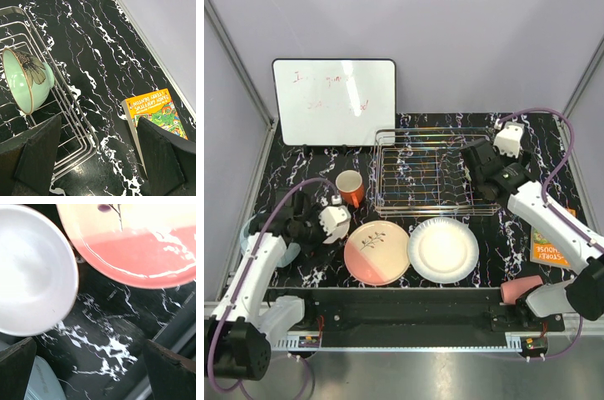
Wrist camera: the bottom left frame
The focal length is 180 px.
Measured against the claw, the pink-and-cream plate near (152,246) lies right.
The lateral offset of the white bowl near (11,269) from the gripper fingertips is 8.8 cm to the left.
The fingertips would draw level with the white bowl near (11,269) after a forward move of 9.0 cm.
